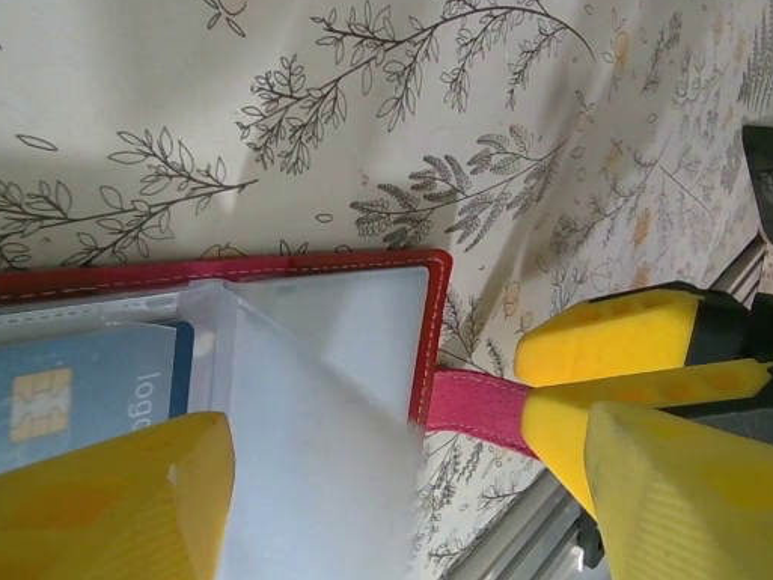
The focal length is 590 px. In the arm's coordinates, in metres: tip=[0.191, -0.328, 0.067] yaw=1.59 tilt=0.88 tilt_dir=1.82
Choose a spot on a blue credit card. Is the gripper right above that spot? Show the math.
Blue credit card: pixel (9, 407)
Where the gripper would land: (234, 345)
Offset right in the picture ≈ -0.041 m
Offset up in the picture ≈ 0.006 m, ignoring height (the point only appears below the landing spot because of the viewpoint)
Picture right, in the arm's axes = (cos(yaw), sin(yaw)) = (cos(1.59), sin(1.59)) = (-0.019, 1.000)
Picture up, in the arm's axes = (-sin(yaw), cos(yaw)) = (-1.000, -0.019)
Move = offset right × picture right + offset up × picture up = -0.041 × (-0.019, 1.000) + 0.006 × (-1.000, -0.019) = (-0.005, -0.041) m
Target = tip + move = (0.191, -0.328) + (-0.005, -0.041) = (0.186, -0.369) m
Distance to move = √((-0.005)² + (-0.041)²) = 0.041 m
Lined up (within 0.02 m)? 0.041 ≥ 0.02, so no
